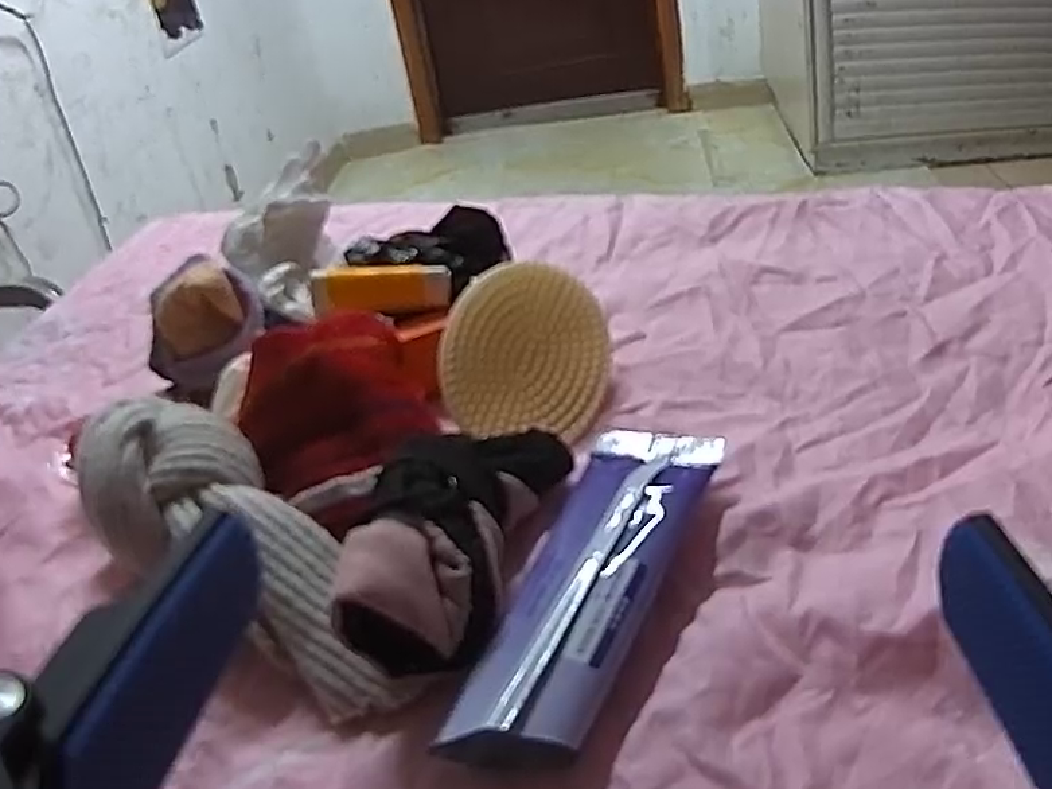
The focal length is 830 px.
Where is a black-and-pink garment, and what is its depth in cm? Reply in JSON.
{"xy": [435, 543], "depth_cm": 19.8}
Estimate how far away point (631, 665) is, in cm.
20.1
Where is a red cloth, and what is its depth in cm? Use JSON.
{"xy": [335, 393], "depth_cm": 26.2}
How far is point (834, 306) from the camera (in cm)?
32.5
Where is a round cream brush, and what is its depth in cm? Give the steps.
Location: (528, 354)
Opposite edges: (439, 342), (611, 357)
Apparent size = √((611 - 439)² + (357 - 342)²) = 173 px
Actual size ≈ 6.3 cm
Distance = focal length · actual size / apparent size = 830 · 6.3 / 173 = 30.2 cm
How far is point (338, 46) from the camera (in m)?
2.55
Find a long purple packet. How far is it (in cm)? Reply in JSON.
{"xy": [589, 597], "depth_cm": 20.1}
